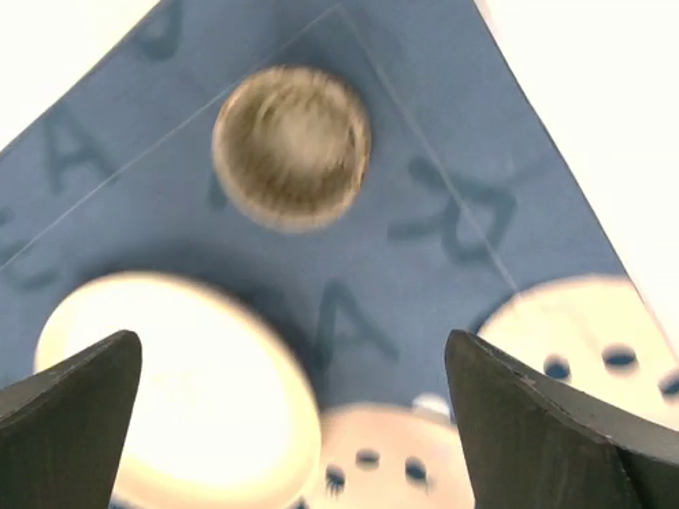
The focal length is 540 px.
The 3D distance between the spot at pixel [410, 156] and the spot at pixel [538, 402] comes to 200 millimeters.
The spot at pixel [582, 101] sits 256 millimeters from the camera.
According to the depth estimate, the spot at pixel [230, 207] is 312 millimeters from the camera.
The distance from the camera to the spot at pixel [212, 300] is 323 millimeters.
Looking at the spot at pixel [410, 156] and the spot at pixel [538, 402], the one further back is the spot at pixel [410, 156].
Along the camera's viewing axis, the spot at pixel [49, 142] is 322 millimeters out.
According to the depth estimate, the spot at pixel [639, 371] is 299 millimeters from the camera.
